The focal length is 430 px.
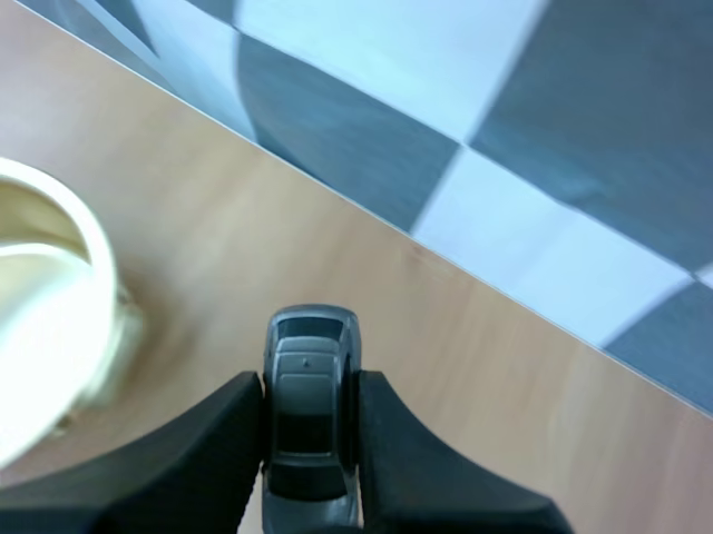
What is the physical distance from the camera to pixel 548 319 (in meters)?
0.31

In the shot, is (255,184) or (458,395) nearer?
(458,395)

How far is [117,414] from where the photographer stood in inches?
9.94

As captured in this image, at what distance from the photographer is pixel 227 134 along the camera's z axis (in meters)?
0.33

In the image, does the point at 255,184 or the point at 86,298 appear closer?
the point at 86,298

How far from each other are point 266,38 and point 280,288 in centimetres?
15.8

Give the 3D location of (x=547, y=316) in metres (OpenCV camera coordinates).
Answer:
(0.135, 0.032, 0.309)

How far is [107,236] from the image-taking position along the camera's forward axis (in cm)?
28.8

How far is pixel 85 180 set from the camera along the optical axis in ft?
0.98

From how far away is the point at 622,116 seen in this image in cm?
19.5

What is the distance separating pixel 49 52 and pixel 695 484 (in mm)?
556

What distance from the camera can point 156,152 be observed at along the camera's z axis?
313mm

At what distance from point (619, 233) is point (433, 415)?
0.516 ft

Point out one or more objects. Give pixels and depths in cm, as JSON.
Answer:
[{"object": "bare tabletop", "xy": [468, 379], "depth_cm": 28.6}, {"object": "small grey car", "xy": [310, 417], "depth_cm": 10.6}, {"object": "pot", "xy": [98, 279], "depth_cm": 20.7}]

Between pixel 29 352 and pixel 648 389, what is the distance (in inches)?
15.92

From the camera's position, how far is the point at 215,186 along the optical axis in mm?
311

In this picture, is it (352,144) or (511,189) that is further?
(352,144)

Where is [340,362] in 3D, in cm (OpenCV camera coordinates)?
(-0.5, 2.3, 10.8)
